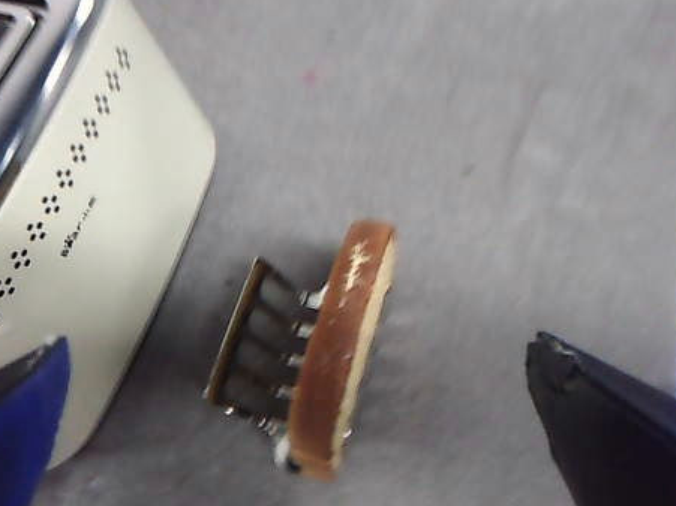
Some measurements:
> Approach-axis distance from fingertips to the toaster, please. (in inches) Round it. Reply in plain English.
The forward offset of the toaster from the gripper's fingertips along the gripper's axis is 6 in.
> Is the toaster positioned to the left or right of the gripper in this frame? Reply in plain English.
Relative to the end effector, the toaster falls on the left.
